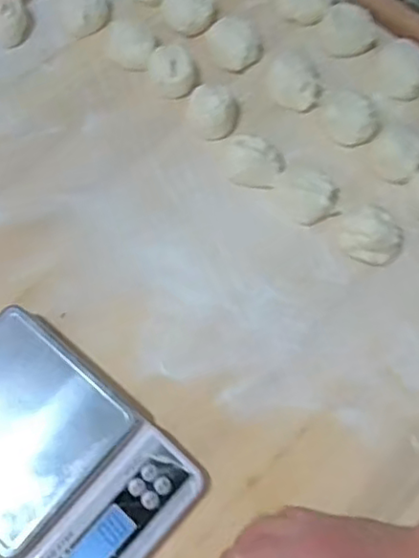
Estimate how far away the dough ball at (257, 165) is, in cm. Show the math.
Opposite edges: (222, 162), (284, 162)
Physical size ≈ 5.8 cm
Size in pixels = 284 - 222 = 62 px
Focal length ≈ 630 px
Depth = focal length * physical size / size in pixels = 630 * 5.8 / 62 = 58.9 cm
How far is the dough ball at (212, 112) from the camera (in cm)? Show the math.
Opposite edges: (212, 85), (212, 141)
Physical size ≈ 5.4 cm
Size in pixels = 141 - 85 = 56 px
Depth = focal length * physical size / size in pixels = 630 * 5.4 / 56 = 60.8 cm
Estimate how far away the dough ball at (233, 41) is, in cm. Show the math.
Opposite edges: (218, 19), (249, 67)
Physical size ≈ 5.8 cm
Size in pixels = sqrt((249 - 218)^2 + (67 - 19)^2) = 57 px
Depth = focal length * physical size / size in pixels = 630 * 5.8 / 57 = 64.1 cm
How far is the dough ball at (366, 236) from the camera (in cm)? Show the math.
Opposite edges: (337, 236), (403, 236)
Physical size ≈ 6.0 cm
Size in pixels = 403 - 337 = 66 px
Depth = focal length * physical size / size in pixels = 630 * 6.0 / 66 = 57.3 cm
